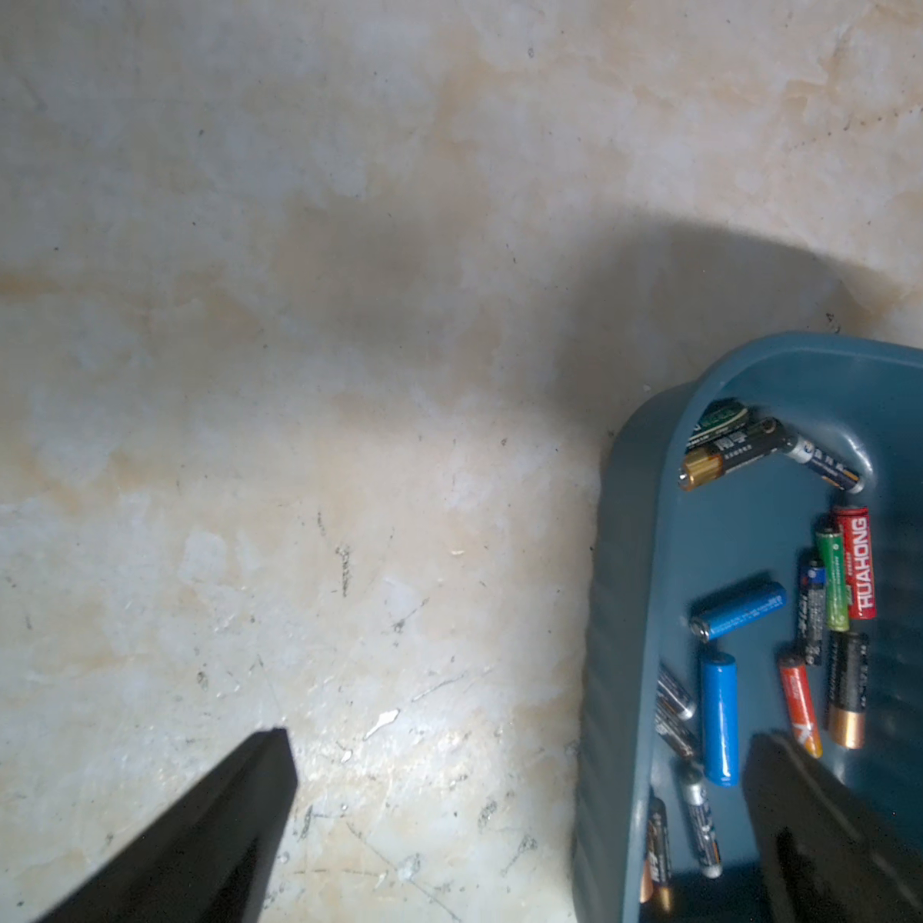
<question>Going 6 in along the direction the fingers point: short of the batteries at pixel (720, 714) still? Return a boolean.</question>
<answer>false</answer>
<question>For the next grasp on the batteries at pixel (720, 714), shift left or shift right?</question>
<answer>right</answer>
